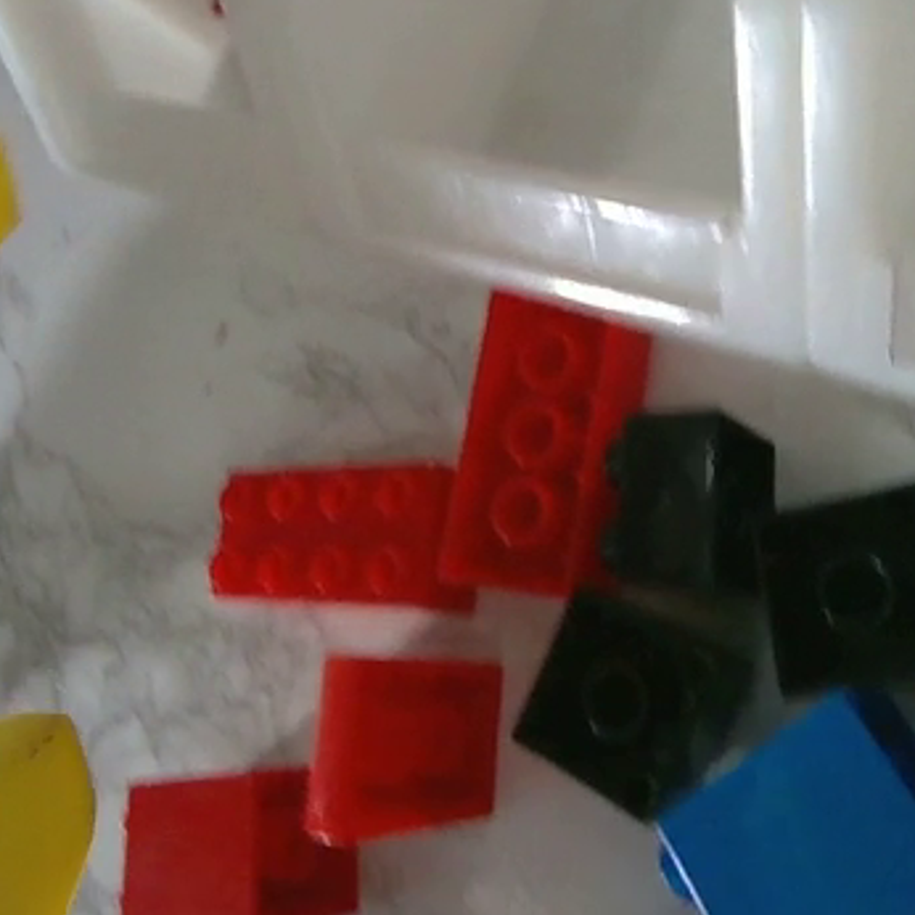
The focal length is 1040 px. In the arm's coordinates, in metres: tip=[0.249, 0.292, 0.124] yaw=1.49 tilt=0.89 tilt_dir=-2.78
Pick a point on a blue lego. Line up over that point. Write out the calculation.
Blue lego: pixel (839, 834)
Spot straight below the gripper: (845, 766)
Offset right in the image ≈ -0.001 m
Offset up in the image ≈ -0.010 m
Image right, in the arm's axes = (cos(yaw), sin(yaw)) = (cos(1.49), sin(1.49)) = (0.081, 0.997)
Image up, in the arm's axes = (-sin(yaw), cos(yaw)) = (-0.997, 0.081)
Move = offset right · image right + offset up · image up = -0.001 · (0.081, 0.997) + (-0.010) · (-0.997, 0.081) = (0.010, -0.002) m
New position = tip + move = (0.249, 0.292) + (0.010, -0.002) = (0.259, 0.290) m
Length of the move = √(0.010² + (-0.002)²) = 0.010 m
Lined up before moving (within 0.02 m)? 0.010 < 0.02, so yes
